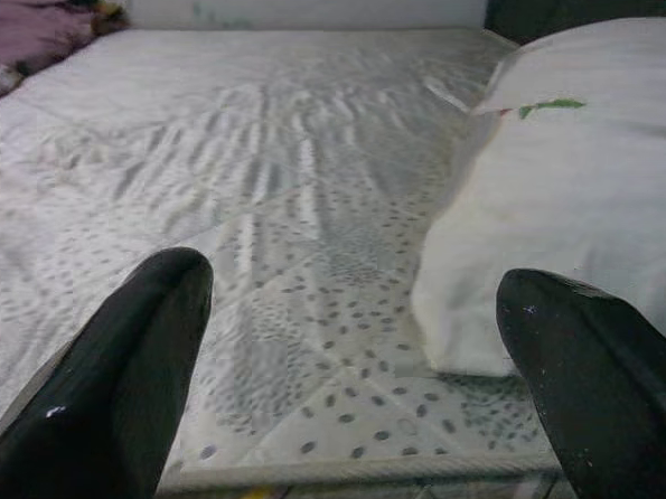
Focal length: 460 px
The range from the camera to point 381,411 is 26.8 centimeters.
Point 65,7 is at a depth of 116.2 centimeters.
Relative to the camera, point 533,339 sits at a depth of 9.0 centimeters.
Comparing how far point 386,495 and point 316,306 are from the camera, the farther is point 316,306.
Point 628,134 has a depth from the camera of 26.6 centimeters.
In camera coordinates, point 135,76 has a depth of 88.2 centimeters.
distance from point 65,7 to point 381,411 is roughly 135.0 centimeters
